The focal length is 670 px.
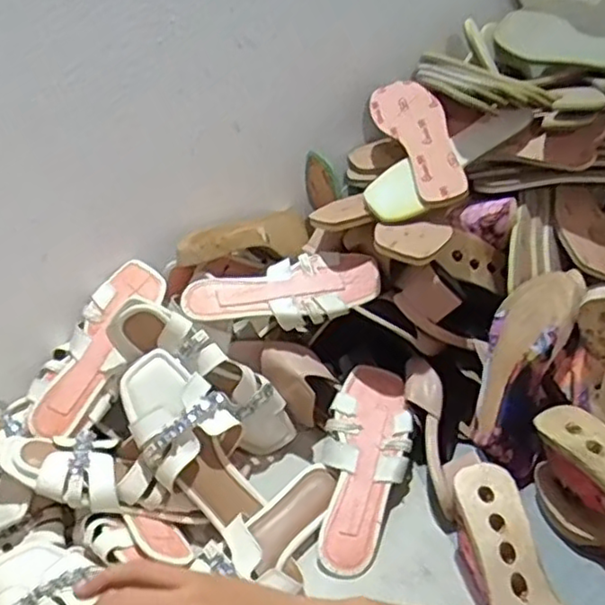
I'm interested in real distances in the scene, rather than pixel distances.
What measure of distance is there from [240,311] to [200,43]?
0.310m

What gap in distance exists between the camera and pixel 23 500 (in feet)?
2.270

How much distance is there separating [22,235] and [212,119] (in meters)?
0.261

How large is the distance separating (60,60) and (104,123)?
3.13 inches

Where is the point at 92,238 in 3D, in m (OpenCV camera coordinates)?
(-0.249, -0.076, 0.799)

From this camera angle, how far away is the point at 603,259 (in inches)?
32.42

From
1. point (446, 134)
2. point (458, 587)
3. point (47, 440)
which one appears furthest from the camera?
point (446, 134)

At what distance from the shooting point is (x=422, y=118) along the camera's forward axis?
0.859 metres

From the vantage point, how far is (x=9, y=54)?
2.243 feet

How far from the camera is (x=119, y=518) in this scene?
686mm

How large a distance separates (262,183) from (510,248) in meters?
0.334

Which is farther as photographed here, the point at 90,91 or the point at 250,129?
the point at 250,129

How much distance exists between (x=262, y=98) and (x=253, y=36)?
0.253 feet

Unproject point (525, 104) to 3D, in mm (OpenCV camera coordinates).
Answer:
(270, -240, 813)

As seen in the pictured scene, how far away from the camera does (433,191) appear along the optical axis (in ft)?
2.620

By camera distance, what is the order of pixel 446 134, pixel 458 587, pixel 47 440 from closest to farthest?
pixel 458 587
pixel 47 440
pixel 446 134

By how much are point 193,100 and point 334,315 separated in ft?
1.002

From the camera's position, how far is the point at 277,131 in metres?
0.880

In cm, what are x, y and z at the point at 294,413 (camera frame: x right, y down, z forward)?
(-1.0, 13.4, 80.1)

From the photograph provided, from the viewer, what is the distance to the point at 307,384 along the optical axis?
2.558 feet

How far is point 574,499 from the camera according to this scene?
67.2 cm
